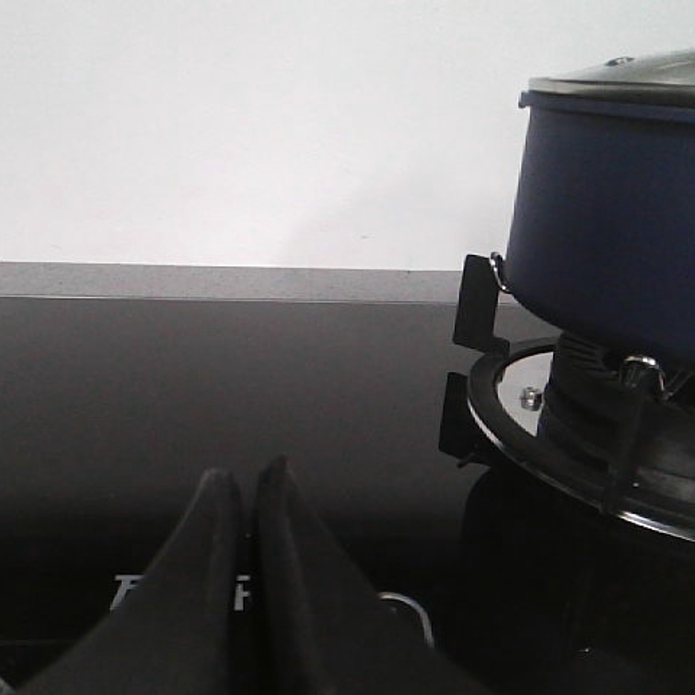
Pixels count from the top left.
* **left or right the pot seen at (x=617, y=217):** right
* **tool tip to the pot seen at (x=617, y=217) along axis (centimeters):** 14.9
